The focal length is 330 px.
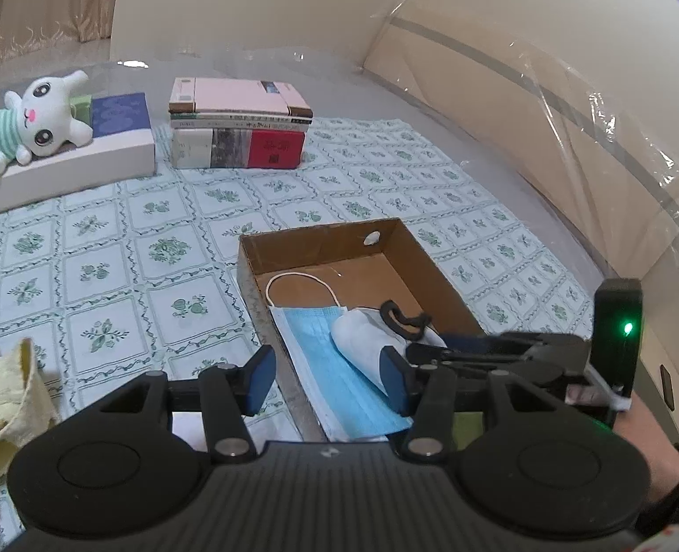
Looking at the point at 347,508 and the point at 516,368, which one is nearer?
the point at 347,508

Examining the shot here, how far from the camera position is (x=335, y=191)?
0.541 m

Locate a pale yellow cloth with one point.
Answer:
(16, 404)

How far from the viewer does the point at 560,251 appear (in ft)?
2.439

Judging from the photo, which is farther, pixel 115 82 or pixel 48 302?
pixel 115 82

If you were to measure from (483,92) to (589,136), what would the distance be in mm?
450

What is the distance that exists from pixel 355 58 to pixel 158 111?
1200mm

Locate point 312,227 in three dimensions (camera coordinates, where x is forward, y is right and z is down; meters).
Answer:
(0.359, -0.029, -0.053)

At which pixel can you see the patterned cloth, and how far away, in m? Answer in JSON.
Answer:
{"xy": [130, 240], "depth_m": 0.344}

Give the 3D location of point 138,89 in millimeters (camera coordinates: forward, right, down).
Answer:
(627, -511, -478)

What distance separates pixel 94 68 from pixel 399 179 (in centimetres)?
105.0

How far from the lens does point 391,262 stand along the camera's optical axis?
0.450 metres

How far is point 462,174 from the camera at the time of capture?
816 mm

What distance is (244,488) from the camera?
0.048m

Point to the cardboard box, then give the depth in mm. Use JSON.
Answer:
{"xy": [356, 253], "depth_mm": 432}

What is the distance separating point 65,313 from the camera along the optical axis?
0.842 feet

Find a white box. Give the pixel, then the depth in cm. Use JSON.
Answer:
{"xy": [86, 161], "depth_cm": 34.4}

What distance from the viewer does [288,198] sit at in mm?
486

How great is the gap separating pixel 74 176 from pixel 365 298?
0.447 meters

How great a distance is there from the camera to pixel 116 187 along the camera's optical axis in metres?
0.392

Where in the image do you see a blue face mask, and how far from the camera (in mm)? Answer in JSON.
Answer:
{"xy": [312, 342], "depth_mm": 319}

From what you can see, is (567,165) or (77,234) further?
(567,165)

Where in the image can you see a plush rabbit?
(42, 116)
